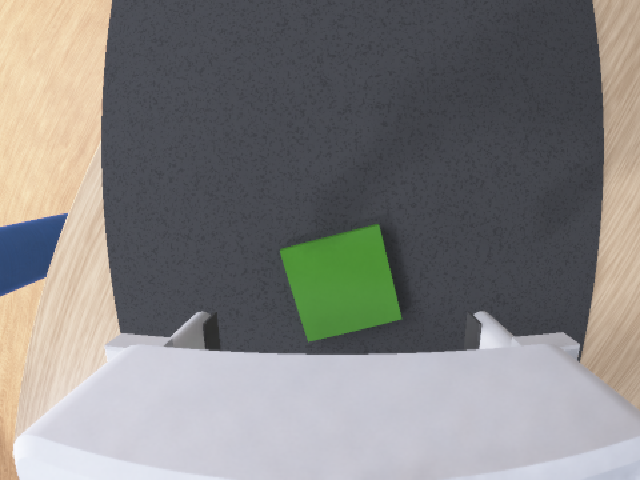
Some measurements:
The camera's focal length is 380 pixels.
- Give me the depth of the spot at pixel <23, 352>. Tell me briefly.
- Roughly 107.1 cm from the viewpoint.
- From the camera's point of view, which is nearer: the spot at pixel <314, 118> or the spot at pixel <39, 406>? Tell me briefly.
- The spot at pixel <314, 118>, it seems.
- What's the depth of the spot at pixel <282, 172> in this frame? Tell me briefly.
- Maybe 19.6 cm.
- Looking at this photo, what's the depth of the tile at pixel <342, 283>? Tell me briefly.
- The tile at pixel <342, 283> sits about 19.8 cm away.
